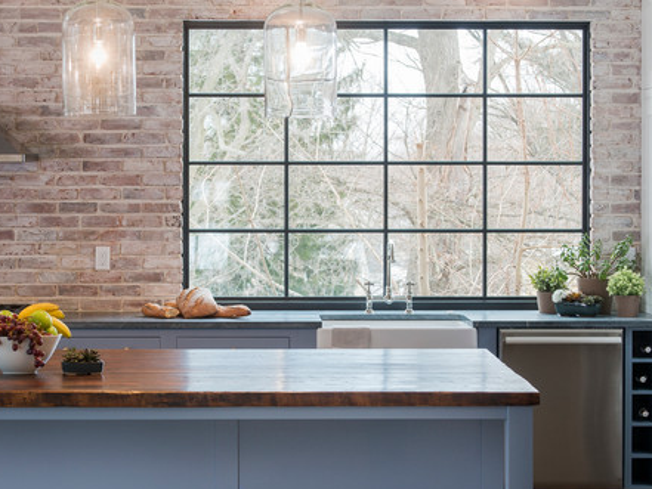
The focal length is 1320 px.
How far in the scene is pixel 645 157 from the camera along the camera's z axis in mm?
6598

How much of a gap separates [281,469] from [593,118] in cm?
314

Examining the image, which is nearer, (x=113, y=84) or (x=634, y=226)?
(x=113, y=84)

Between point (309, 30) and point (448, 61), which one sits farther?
point (448, 61)

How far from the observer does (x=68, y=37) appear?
13.4 feet

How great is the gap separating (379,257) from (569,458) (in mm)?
1488

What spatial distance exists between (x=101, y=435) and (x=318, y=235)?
3.59m

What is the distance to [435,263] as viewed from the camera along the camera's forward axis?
7.62 metres

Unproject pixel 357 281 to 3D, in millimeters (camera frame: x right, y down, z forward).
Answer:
(162, 194, 6928)

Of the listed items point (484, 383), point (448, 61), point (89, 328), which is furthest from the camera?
point (448, 61)

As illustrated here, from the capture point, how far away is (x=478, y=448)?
13.8 ft

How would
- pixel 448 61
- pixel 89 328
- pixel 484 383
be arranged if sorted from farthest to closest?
pixel 448 61 → pixel 89 328 → pixel 484 383

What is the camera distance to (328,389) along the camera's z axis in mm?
3838

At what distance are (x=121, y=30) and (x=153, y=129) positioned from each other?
2.47 m

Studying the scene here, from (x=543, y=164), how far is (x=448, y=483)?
282 centimetres

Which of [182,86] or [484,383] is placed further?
[182,86]

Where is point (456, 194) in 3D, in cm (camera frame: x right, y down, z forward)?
(76, -29, 773)

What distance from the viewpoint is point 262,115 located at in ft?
23.5

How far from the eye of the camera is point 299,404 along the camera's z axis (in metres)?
3.78

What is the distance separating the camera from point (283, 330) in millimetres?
6051

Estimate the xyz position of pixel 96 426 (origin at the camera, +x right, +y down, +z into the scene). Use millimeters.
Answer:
(-733, 582, 4193)

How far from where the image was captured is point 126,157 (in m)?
6.53

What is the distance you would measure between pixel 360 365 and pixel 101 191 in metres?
2.56
